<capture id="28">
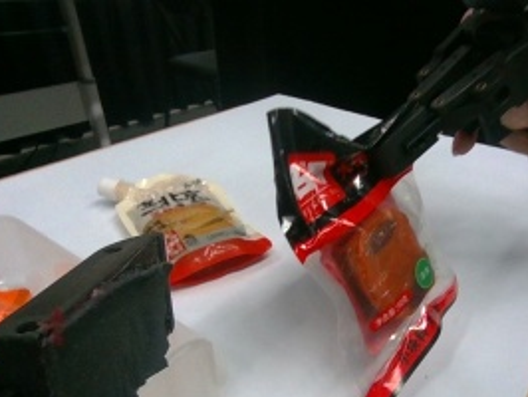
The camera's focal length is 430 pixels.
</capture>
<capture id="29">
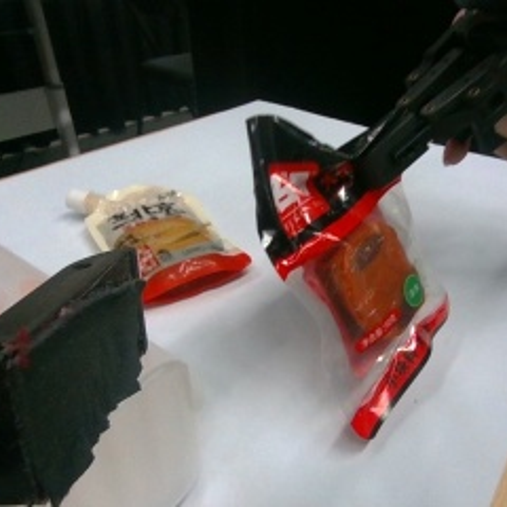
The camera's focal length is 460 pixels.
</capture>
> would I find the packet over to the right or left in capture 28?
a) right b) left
a)
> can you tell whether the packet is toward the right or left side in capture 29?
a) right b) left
a)
